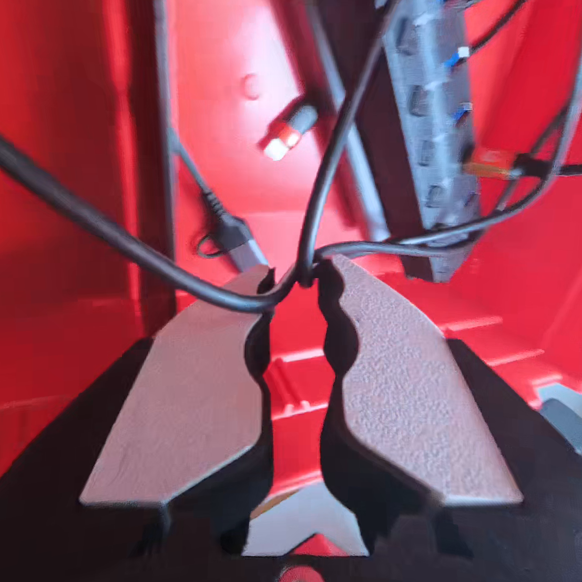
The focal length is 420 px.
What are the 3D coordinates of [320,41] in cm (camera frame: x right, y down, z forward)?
(1.0, -8.7, 14.9)

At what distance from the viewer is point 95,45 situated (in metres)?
0.141

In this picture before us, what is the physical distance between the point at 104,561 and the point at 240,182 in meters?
0.152

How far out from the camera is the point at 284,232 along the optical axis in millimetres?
207

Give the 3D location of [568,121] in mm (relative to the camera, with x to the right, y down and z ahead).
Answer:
(96, -58, 144)

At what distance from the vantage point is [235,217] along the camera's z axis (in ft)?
0.621

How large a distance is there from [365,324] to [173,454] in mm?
50

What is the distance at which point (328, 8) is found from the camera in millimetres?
140

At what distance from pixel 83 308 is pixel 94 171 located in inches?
2.35

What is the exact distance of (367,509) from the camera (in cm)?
7.2

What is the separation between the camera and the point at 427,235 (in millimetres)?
181

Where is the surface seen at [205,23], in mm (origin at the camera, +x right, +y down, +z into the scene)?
(-29, -92, 148)

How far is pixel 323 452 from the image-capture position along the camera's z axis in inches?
3.33

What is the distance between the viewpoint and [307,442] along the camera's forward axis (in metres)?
0.150

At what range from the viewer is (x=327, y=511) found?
383mm

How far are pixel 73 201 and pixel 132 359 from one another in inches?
1.32
